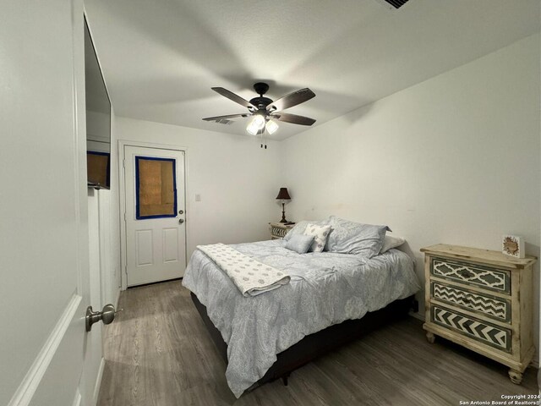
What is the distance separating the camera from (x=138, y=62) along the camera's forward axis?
2049mm

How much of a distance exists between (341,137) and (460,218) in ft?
5.99

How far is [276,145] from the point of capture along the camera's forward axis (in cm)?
473

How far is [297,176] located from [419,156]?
2.15 metres

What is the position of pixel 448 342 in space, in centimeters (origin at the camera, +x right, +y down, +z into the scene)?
(166, 130, 215)

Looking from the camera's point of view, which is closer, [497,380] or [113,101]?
[497,380]

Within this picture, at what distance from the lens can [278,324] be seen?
1.60 metres

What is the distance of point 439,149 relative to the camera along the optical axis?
2.40 metres

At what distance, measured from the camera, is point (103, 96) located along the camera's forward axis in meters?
1.71

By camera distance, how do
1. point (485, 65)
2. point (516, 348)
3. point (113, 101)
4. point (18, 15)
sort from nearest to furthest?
1. point (18, 15)
2. point (516, 348)
3. point (485, 65)
4. point (113, 101)

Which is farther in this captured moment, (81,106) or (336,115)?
(336,115)

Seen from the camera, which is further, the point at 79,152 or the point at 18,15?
the point at 79,152

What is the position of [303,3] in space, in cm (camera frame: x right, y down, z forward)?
(21, -128, 148)

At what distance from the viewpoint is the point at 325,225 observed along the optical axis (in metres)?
3.00

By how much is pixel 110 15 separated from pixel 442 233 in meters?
3.37

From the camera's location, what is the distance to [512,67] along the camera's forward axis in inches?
75.9

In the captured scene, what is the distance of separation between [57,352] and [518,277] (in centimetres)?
252

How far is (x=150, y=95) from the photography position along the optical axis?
105 inches

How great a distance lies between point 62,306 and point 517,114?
9.98 ft

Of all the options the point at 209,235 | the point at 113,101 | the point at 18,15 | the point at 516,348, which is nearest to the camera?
the point at 18,15

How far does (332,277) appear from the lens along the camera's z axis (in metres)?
1.94

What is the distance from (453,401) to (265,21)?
9.49 feet

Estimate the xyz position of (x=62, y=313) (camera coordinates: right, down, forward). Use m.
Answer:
(-0.44, 0.24, 0.49)
